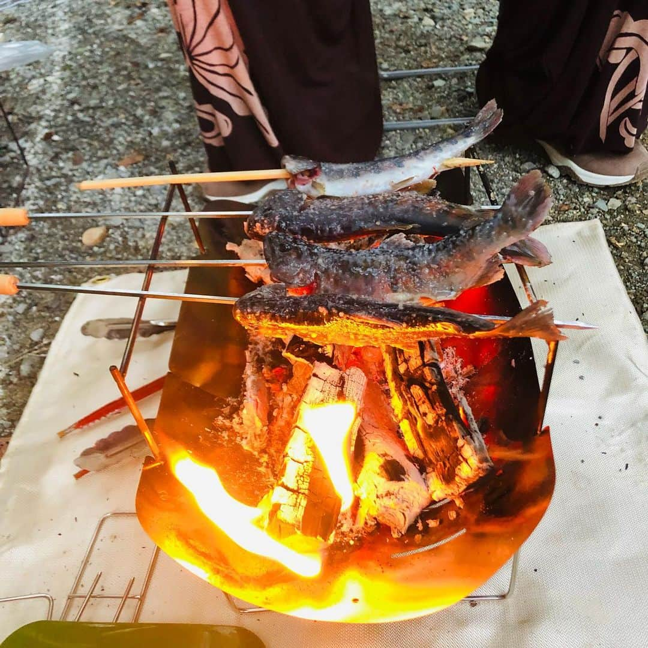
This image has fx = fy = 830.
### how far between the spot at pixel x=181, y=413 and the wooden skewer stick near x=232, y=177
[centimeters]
17.3 centimeters

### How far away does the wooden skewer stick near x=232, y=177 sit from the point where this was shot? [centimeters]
58.5 centimeters

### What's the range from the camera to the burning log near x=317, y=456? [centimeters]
55.5 centimeters

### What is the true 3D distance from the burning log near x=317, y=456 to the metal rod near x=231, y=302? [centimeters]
11.9 centimeters

